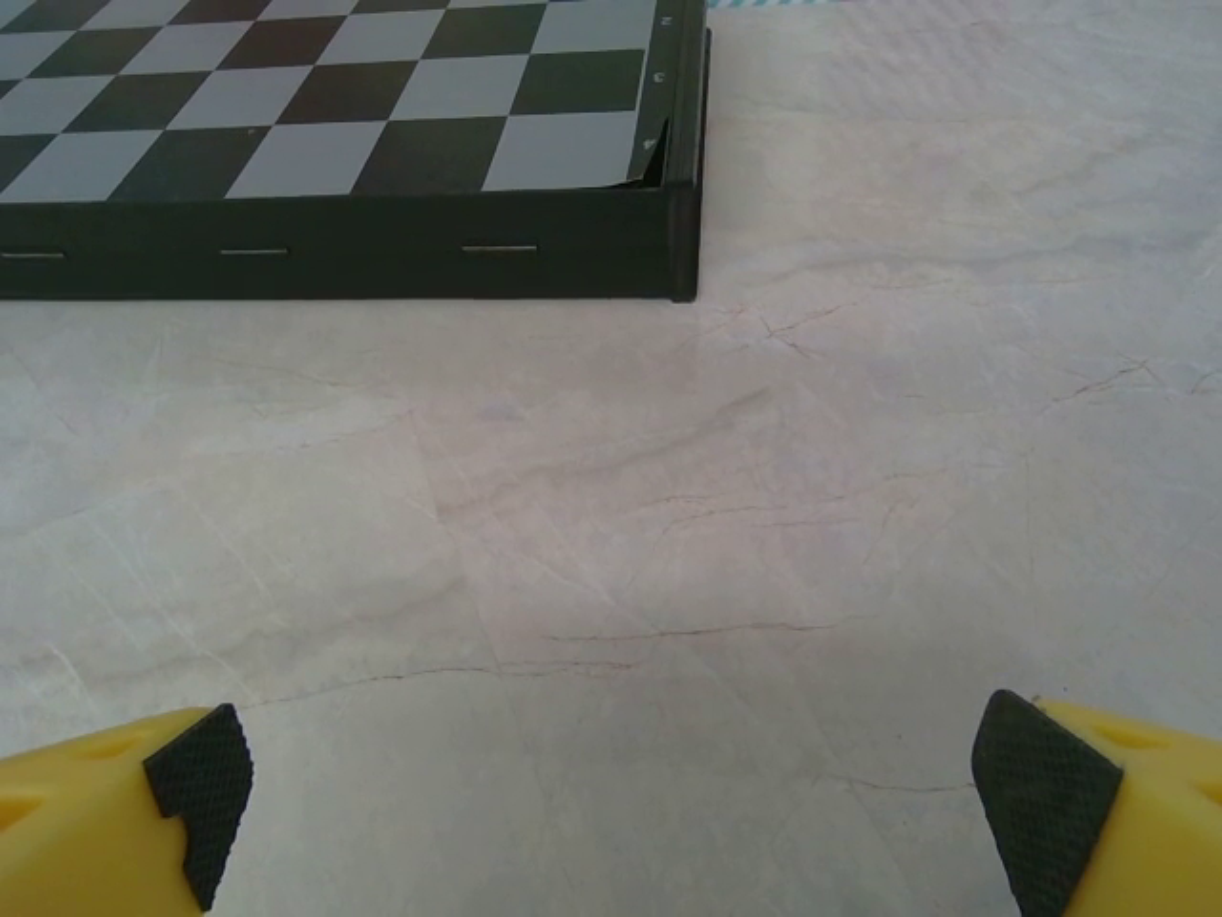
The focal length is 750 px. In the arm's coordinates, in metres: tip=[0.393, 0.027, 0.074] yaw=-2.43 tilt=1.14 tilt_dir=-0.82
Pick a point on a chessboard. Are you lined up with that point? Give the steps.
Chessboard: pixel (344, 115)
Going straight down, the gripper lands at: (639, 853)
Gap right in the picture ≈ -0.087 m
Gap up in the picture ≈ 0.208 m
Picture right, in the arm's axes = (cos(yaw), sin(yaw)) = (cos(-2.43), sin(-2.43)) = (-0.757, -0.653)
Picture up, in the arm's axes = (-sin(yaw), cos(yaw)) = (0.653, -0.757)
Move = gap right * picture right + gap up * picture up = -0.087 * (-0.757, -0.653) + 0.208 * (0.653, -0.757) = (0.202, -0.101) m
Goal = tip + move = (0.393, 0.027) + (0.202, -0.101) = (0.595, -0.074) m
Length of the move = sqrt(0.202^2 + (-0.101)^2) = 0.226 m
Lined up (within 0.02 m)? 0.226 >= 0.02, so no
